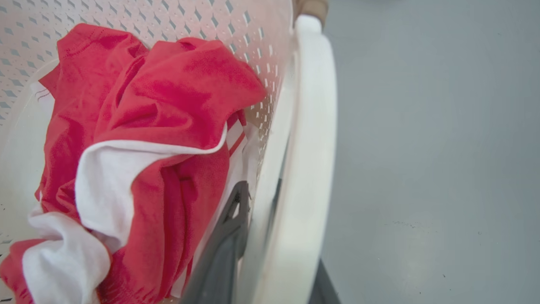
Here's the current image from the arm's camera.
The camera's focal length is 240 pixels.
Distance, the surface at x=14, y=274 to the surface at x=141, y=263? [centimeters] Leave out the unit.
6.9
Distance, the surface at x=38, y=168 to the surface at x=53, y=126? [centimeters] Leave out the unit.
4.6
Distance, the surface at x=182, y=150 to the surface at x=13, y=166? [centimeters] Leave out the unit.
19.3
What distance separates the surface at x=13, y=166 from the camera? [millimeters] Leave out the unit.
179
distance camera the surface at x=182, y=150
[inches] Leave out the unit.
4.1
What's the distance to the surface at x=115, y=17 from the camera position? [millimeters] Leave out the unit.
152
